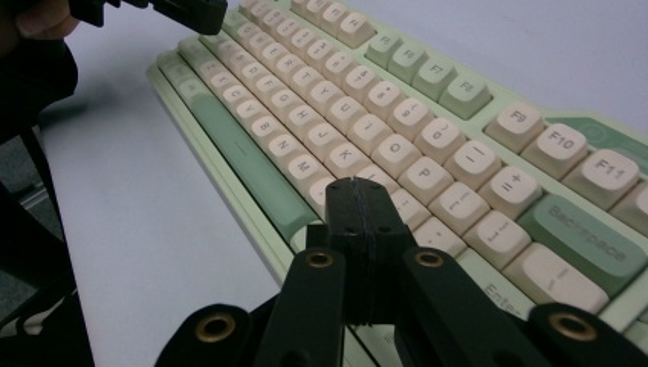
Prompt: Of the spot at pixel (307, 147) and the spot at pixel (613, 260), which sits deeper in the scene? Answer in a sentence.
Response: The spot at pixel (307, 147) sits farther back.

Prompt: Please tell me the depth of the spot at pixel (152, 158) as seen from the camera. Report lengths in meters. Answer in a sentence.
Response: That's 0.229 meters.

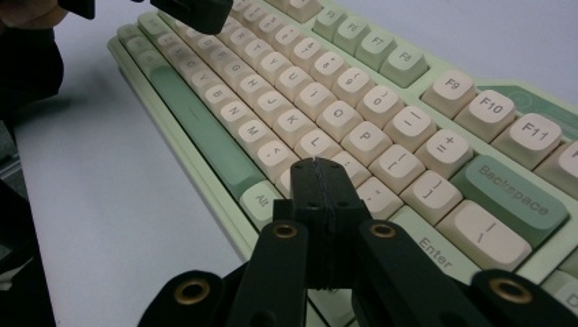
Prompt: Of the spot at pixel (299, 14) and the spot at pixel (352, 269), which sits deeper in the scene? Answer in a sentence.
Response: The spot at pixel (299, 14) sits farther back.

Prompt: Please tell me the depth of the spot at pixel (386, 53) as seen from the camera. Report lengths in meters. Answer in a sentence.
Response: That's 0.158 meters.

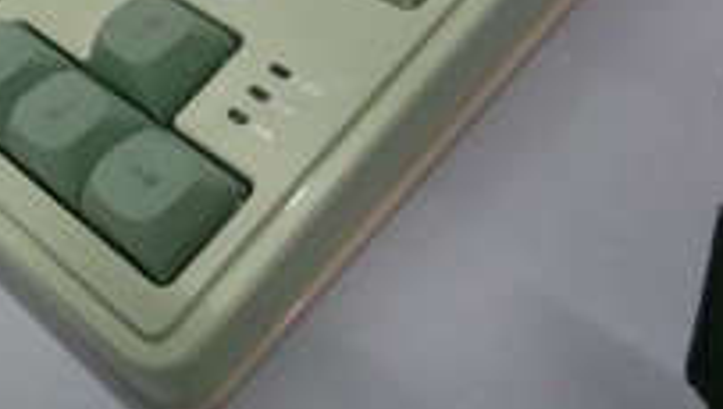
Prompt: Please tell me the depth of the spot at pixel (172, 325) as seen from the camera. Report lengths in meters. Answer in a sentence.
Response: That's 0.103 meters.

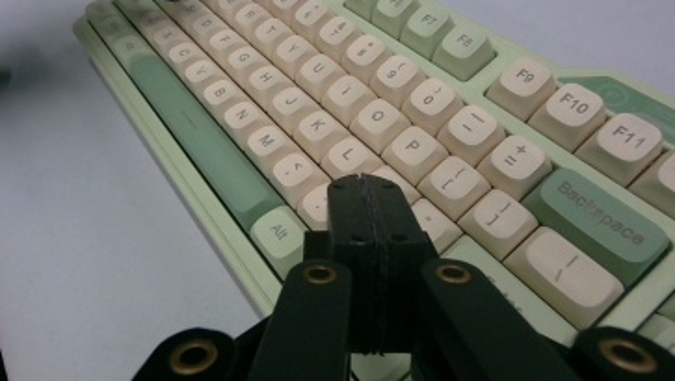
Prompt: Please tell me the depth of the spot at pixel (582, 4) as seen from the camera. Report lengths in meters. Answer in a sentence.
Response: That's 0.211 meters.

